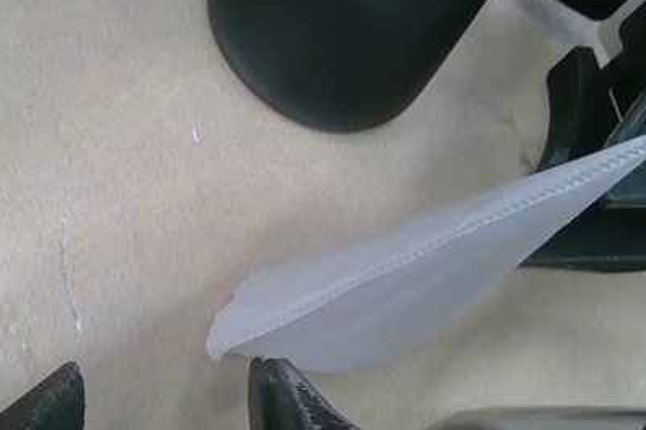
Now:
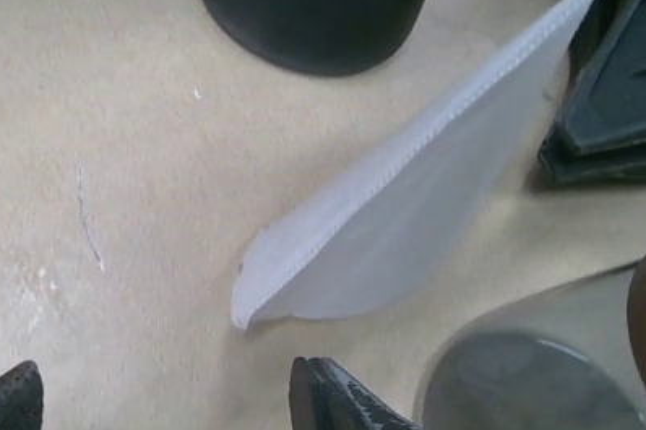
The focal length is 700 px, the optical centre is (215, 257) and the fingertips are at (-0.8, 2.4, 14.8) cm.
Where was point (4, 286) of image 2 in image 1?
out of view
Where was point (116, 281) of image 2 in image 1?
[92, 345]
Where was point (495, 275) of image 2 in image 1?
[466, 363]
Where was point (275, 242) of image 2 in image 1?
[256, 303]
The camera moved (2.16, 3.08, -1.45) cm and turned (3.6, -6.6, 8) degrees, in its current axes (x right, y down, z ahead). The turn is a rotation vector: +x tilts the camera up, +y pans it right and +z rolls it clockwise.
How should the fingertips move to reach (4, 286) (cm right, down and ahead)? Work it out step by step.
Same point in image 1: out of view, so can't triangulate
Depth: about 19.2 cm
Right of the camera = (x - centre x) * depth / focal length = (4 - 215) * 19.2 / 700 = -5.8 cm
Down from the camera = (y - centre y) * depth / focal length = (286 - 257) * 19.2 / 700 = 0.8 cm
From the fingertips = (right, down, depth) - fingertips = (-5.8, 0.8, 19.2) - (-0.8, 2.4, 14.8) = (-5.0, -1.6, 4.4) cm
If I closed now, would that point be between the fingertips? no
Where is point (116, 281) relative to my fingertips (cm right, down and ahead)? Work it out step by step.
Same point in image 1: (92, 345)
Lens distortion: small
Corrected for the turn = (92, 345) rotated by (-3.6, 6.6, -8) degrees = (189, 399)
Parallax in y = 399 - 281 = 118 px
Pixels from centre = 399 - 257 = 142 px
Depth = (focal length * move down - pixels from centre * move ahead) / parallax = (700 * 3.08 - 142 * (-1.45)) / 118 = (2156 - (-205.9)) / 118 = 2361.9 / 118 = 20.0 cm
Right of the camera = (x - centre x) * depth / focal length = (116 - 215) * 20.0 / 700 = -2.8 cm
Down from the camera = (y - centre y) * depth / focal length = (281 - 257) * 20.0 / 700 = 0.7 cm
From the fingertips = (right, down, depth) - fingertips = (-2.8, 0.7, 20.0) - (-0.8, 2.4, 14.8) = (-2.0, -1.7, 5.2) cm
If I closed now, would that point be between the fingertips? no
